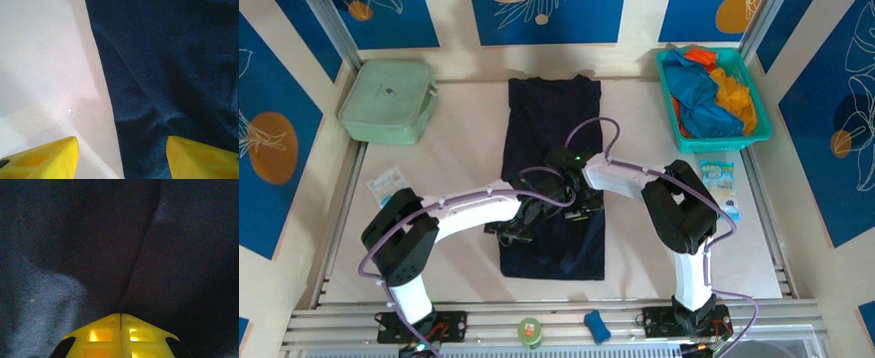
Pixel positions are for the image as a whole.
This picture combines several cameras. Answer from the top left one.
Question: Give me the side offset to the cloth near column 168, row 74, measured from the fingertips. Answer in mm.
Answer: 35 mm to the right.

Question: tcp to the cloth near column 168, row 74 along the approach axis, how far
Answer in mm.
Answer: 37 mm.

